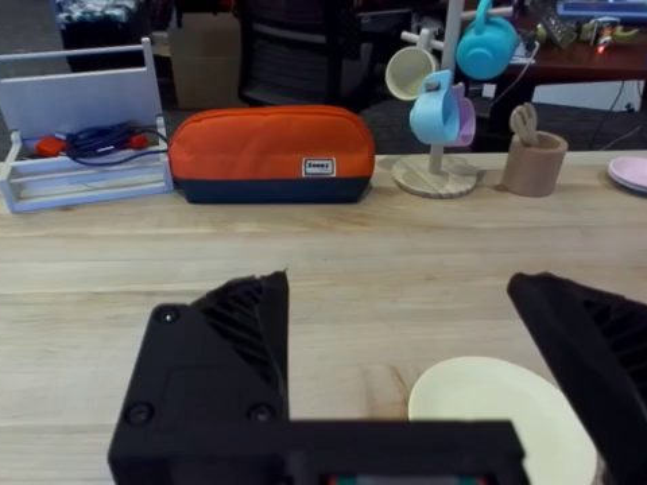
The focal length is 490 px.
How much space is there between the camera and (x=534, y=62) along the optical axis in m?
1.373

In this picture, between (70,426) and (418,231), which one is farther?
(418,231)

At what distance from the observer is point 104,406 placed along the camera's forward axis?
0.336 m

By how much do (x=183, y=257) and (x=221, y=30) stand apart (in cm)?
262.6

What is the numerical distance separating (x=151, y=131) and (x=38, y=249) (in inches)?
8.18

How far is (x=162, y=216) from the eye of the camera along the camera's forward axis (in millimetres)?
535

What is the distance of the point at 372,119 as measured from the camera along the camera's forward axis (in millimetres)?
2940

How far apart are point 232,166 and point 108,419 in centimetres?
29.9

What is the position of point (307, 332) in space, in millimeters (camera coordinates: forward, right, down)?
(402, -13, 74)

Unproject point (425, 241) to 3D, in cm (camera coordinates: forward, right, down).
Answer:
(51.0, 10.3, -0.1)

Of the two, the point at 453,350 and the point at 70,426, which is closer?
the point at 70,426

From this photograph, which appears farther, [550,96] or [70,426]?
[550,96]

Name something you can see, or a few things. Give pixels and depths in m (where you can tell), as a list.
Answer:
- mug tree (444, 94): 0.515 m
- yellow plate (502, 410)

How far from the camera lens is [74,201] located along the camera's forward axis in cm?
54.7

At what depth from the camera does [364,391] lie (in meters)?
0.357

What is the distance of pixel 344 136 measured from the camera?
0.541 m

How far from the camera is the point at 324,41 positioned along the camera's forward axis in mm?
1783

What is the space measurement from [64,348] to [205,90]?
112.16 inches
